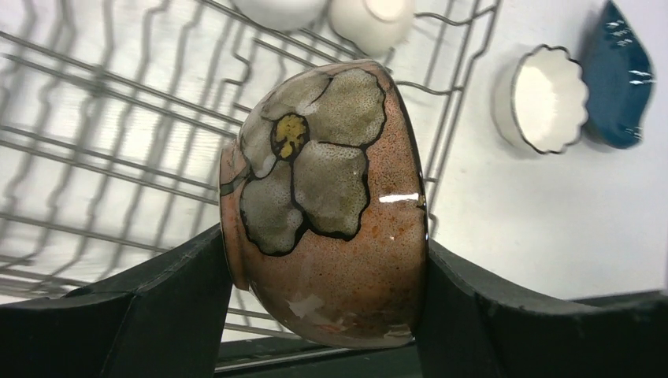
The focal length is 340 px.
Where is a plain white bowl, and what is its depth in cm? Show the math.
Position in the image: (372, 23)
Opposite edges: (332, 28), (410, 28)
Size in pixels = 410 - 332 = 78 px
Physical size: about 8.3 cm
Distance from the camera = focal length * physical size / size in pixels = 340 * 8.3 / 78 = 36.2 cm
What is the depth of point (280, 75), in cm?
35.9
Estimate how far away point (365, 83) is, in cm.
11.5
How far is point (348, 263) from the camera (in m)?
0.103
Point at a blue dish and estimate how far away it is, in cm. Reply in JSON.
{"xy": [617, 75], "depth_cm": 52.0}
